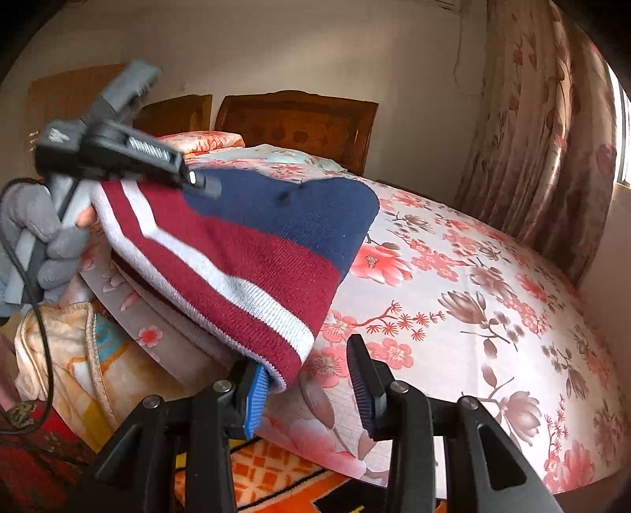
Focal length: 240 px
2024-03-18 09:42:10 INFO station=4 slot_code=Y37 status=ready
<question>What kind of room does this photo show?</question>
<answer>A bedroom</answer>
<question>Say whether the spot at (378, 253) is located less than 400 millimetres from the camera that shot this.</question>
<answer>yes</answer>
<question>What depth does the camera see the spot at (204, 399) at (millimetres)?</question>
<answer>roughly 66 millimetres</answer>
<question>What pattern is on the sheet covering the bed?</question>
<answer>The sheet has a pattern of pink and brownish flowers with leaves.</answer>
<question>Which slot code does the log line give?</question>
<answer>The slot code is Y37.</answer>
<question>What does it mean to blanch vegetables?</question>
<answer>Boil briefly, then cool in ice water</answer>
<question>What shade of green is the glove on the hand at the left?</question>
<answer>It isn't green; it's grey.</answer>
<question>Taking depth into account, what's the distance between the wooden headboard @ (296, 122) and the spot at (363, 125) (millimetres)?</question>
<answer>roughly 553 millimetres</answer>
